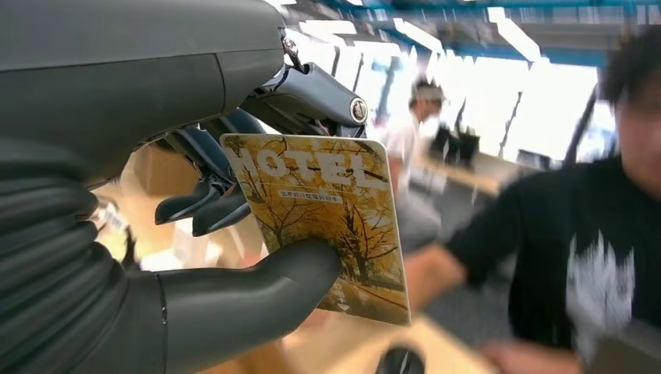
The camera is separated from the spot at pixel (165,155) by 82 centimetres.
